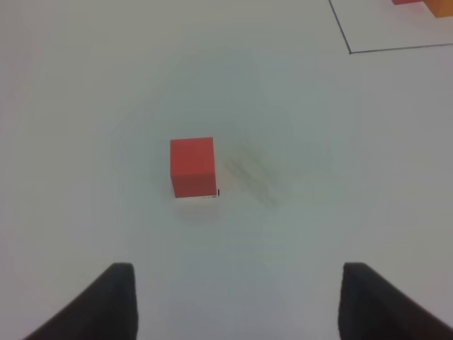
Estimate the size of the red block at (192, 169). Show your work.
Real span ≈ 5.3 cm
Opposite edges: (190, 139), (194, 196)
Apparent span = √((194 - 190)² + (196 - 139)²) = 57 px
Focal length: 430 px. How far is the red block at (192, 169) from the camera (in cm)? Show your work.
Distance from the camera = focal length · real span / apparent span = 430 · 5.3 / 57 = 40.0 cm
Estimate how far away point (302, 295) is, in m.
0.347
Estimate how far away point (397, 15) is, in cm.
55.5
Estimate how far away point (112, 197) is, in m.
0.407
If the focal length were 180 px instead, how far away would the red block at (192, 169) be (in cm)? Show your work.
Distance from the camera = focal length · real span / apparent span = 180 · 5.3 / 57 = 16.7 cm
